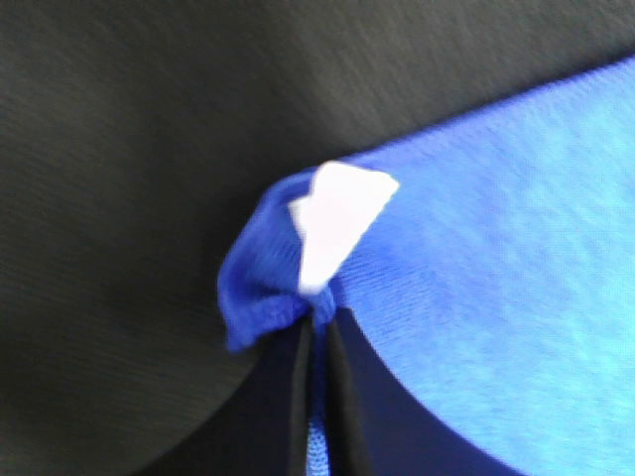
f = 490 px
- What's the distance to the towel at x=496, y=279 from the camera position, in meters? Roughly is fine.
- Approx. 0.13 m
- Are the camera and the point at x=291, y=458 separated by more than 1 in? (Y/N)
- Y
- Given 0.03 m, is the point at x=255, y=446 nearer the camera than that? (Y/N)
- N
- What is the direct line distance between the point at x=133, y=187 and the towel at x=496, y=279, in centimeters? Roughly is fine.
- Approx. 10 cm
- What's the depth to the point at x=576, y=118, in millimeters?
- Approx. 130 mm
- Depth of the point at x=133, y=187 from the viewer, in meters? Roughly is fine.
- Approx. 0.11 m
